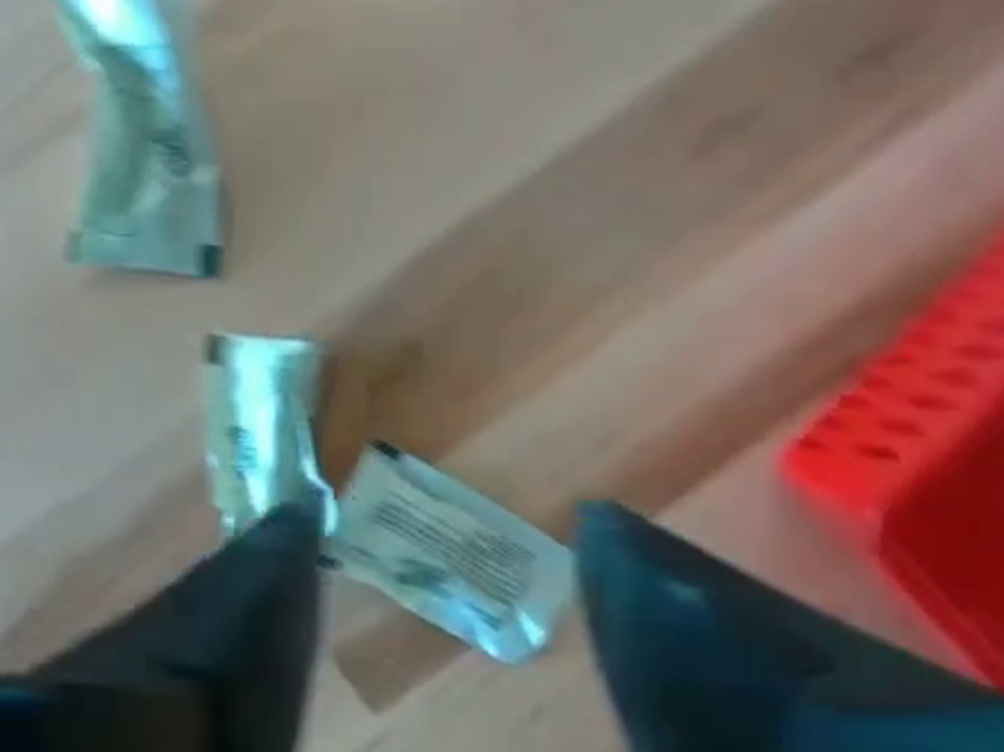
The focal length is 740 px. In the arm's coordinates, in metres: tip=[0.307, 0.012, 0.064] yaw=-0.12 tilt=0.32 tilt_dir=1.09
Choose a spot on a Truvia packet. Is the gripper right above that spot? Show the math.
Truvia packet: pixel (425, 544)
Where the gripper would land: (405, 471)
Offset right in the image ≈ 0.004 m
Offset up in the image ≈ -0.018 m
Image right, in the arm's axes = (cos(yaw), sin(yaw)) = (cos(-0.12), sin(-0.12)) = (0.993, -0.120)
Image up, in the arm's axes = (-sin(yaw), cos(yaw)) = (0.120, 0.993)
Move = offset right × image right + offset up × image up = 0.004 × (0.993, -0.120) + (-0.018) × (0.120, 0.993) = (0.002, -0.018) m
New position = tip + move = (0.307, 0.012) + (0.002, -0.018) = (0.309, -0.006) m
Length of the move = √(0.002² + (-0.018)²) = 0.018 m
Lined up (within 0.02 m)? 0.018 < 0.02, so yes
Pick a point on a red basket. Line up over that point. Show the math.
Red basket: pixel (930, 460)
Where the gripper would land: (405, 471)
Offset right in the image ≈ 0.102 m
Offset up in the image ≈ 0.006 m
Image right, in the arm's axes = (cos(yaw), sin(yaw)) = (cos(-0.12), sin(-0.12)) = (0.993, -0.120)
Image up, in the arm's axes = (-sin(yaw), cos(yaw)) = (0.120, 0.993)
Move = offset right × image right + offset up × image up = 0.102 × (0.993, -0.120) + 0.006 × (0.120, 0.993) = (0.102, -0.006) m
New position = tip + move = (0.307, 0.012) + (0.102, -0.006) = (0.409, 0.006) m
Length of the move = √(0.102² + (-0.006)²) = 0.102 m
Lined up to begin with (within 0.02 m)? 0.102 ≥ 0.02, so no
